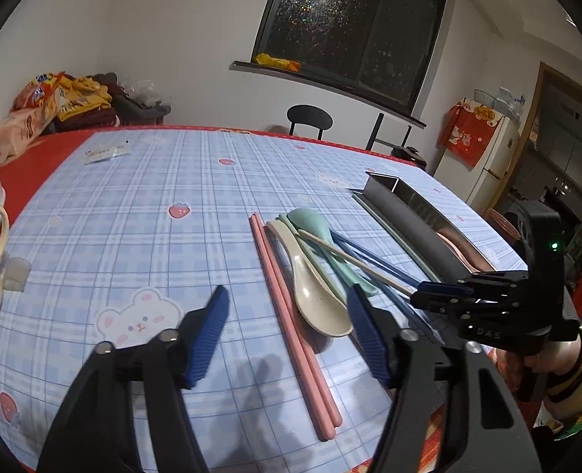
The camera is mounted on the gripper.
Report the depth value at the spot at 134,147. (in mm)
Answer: 338 mm
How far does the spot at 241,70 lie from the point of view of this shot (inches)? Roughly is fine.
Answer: 39 in
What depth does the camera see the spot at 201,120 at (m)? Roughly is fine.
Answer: 1.09 m
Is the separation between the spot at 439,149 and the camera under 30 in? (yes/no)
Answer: No
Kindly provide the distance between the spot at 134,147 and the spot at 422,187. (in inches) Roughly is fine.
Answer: 28 in
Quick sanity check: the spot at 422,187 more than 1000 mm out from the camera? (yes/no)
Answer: No
